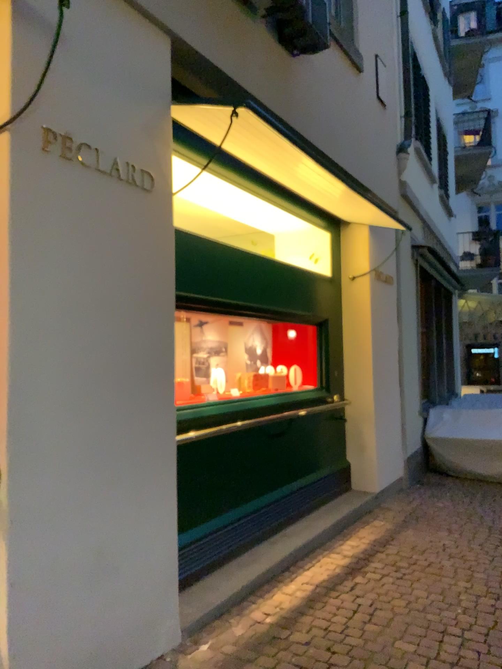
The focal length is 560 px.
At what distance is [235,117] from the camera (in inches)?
121

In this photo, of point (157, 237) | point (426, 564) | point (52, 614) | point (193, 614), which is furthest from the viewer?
point (426, 564)

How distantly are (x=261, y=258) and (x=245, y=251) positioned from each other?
0.25 m

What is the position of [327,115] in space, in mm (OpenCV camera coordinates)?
(652, -1801, 4750)

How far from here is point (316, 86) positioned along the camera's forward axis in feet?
15.1

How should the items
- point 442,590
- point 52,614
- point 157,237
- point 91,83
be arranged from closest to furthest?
point 52,614 < point 91,83 < point 157,237 < point 442,590

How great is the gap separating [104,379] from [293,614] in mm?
1756

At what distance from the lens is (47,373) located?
7.20 ft

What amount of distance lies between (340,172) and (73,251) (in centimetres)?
222

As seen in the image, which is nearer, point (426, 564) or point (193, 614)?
point (193, 614)

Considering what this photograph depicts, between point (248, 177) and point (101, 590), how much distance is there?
2975mm

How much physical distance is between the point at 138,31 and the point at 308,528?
11.9ft

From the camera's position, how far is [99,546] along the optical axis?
2.39 meters

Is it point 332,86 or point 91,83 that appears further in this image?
point 332,86

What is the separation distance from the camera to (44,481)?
2.16m

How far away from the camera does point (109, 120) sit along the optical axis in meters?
2.57

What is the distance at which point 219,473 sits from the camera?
12.5 feet

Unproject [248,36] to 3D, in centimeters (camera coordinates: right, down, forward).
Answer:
(-1, -193, 371)

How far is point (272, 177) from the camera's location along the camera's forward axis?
412cm

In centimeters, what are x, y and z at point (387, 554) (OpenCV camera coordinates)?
(100, 165, 408)

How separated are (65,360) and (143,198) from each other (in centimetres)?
93

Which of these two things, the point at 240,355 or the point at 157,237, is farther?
the point at 240,355

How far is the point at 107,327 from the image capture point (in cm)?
250
